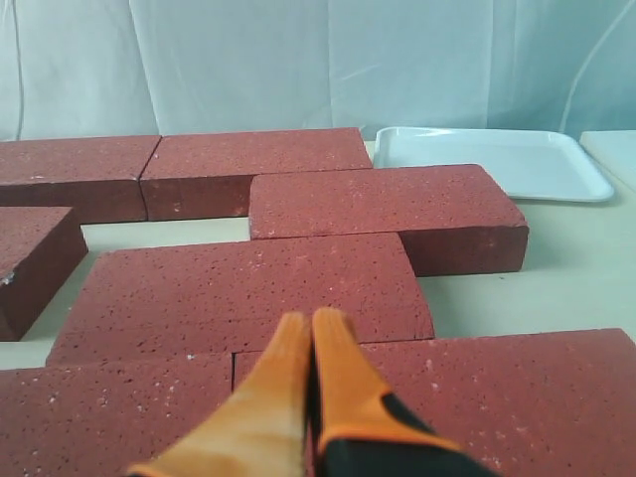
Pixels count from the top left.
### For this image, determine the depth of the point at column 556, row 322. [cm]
38.0 cm.

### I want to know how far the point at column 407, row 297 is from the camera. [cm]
33.2 cm.

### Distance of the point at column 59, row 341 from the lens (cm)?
30.6 cm.

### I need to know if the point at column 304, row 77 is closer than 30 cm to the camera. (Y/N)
N.

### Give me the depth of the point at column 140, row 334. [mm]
309 mm.

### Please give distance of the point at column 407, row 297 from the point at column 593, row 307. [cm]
17.0 cm.

